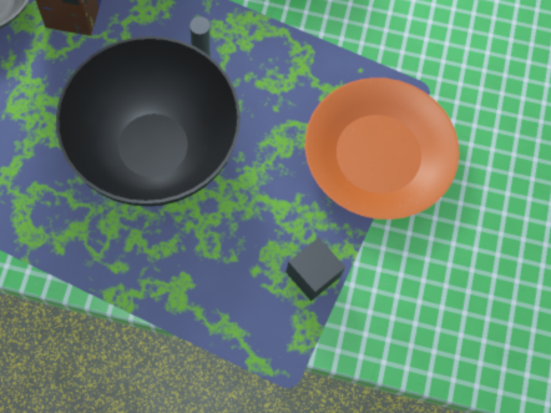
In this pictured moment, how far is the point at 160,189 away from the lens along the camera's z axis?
2.932ft

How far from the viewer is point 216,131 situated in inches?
35.63

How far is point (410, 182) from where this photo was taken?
0.920 meters

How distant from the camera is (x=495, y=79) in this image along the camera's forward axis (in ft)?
3.197

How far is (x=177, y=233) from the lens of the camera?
2.914 ft

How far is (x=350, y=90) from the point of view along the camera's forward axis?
93.6cm

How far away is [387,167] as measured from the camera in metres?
0.924

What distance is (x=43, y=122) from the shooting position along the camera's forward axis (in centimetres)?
92.2
